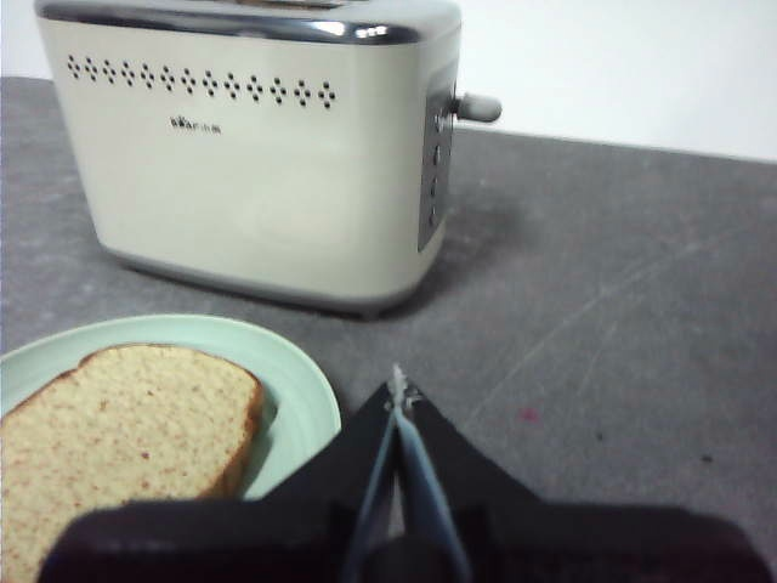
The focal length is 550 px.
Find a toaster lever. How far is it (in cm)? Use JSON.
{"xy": [476, 108], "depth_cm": 35.4}
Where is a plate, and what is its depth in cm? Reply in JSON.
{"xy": [306, 405], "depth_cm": 28.2}
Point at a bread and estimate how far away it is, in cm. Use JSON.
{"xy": [111, 425], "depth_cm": 25.3}
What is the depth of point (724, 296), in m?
0.41
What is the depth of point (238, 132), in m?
0.30
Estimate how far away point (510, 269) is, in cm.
43.0
